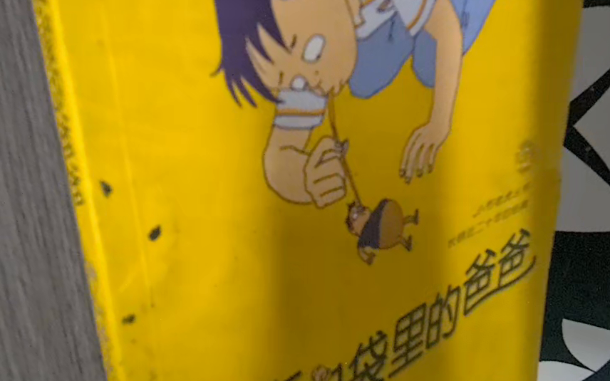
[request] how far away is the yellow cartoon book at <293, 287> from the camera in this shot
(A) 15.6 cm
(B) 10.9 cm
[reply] B
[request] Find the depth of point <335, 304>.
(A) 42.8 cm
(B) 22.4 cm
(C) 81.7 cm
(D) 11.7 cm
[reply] D
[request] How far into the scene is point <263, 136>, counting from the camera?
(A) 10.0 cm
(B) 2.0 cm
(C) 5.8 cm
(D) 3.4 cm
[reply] A
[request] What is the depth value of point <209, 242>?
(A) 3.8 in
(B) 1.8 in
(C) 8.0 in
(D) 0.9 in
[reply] A
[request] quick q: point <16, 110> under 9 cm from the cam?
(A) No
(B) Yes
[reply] A
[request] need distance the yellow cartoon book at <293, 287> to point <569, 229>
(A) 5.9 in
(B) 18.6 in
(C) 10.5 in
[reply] C
